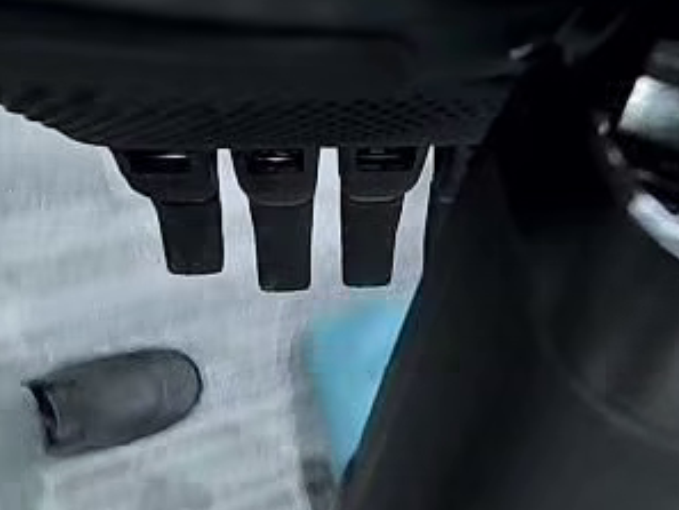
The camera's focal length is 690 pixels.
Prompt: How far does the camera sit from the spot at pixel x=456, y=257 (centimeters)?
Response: Roughly 6.8 centimeters

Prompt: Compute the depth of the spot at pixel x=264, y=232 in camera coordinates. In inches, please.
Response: Roughly 6.4 inches

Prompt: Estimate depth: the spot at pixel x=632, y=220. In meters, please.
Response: Roughly 0.051 meters

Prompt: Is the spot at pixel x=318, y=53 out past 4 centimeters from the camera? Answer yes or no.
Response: Yes

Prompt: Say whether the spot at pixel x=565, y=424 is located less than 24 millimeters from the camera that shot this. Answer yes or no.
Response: No

